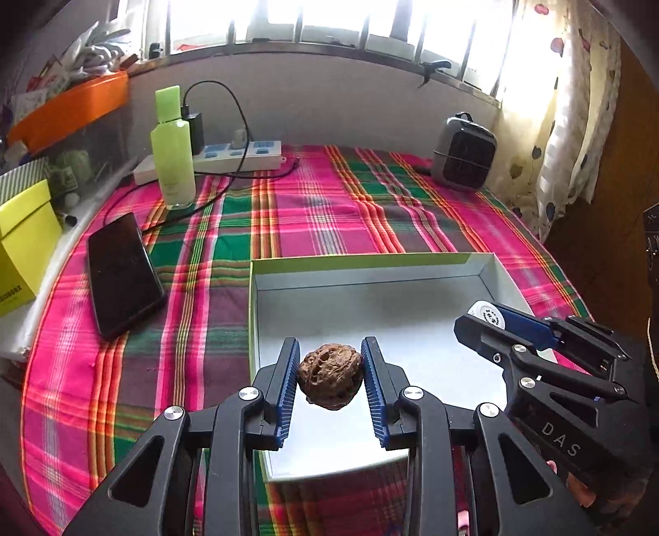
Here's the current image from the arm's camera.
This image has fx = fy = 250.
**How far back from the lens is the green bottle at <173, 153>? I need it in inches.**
8.7 inches

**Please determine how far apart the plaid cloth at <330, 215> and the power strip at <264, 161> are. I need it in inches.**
6.0 inches

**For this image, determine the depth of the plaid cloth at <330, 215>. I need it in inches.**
11.4 inches

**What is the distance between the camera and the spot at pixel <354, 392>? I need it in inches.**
4.0 inches

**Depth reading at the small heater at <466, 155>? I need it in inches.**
14.0 inches

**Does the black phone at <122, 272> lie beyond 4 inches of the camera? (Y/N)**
Y

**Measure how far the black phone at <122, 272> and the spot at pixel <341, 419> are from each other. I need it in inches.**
9.1 inches

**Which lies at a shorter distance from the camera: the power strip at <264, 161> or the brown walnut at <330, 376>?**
The brown walnut

